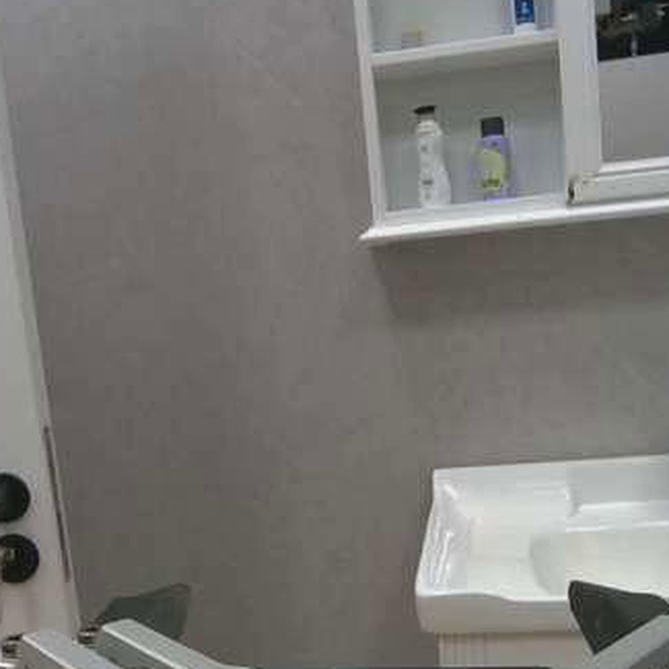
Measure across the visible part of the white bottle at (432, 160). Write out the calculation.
True size: about 14.5 cm
Edge pixels: (430, 105), (435, 206)
Apparent size = sqrt((435 - 430)^2 + (206 - 105)^2) = 101 px
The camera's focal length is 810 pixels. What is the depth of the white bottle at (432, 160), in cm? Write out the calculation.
Distance = focal length * true size / apparent size = 810 * 14.5 / 101 = 116.3 cm
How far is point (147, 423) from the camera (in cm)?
139.4
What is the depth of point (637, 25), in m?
1.083
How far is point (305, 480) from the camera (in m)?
1.364
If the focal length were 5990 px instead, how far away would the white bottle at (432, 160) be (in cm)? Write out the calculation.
Distance = focal length * true size / apparent size = 5990 * 14.5 / 101 = 860.0 cm
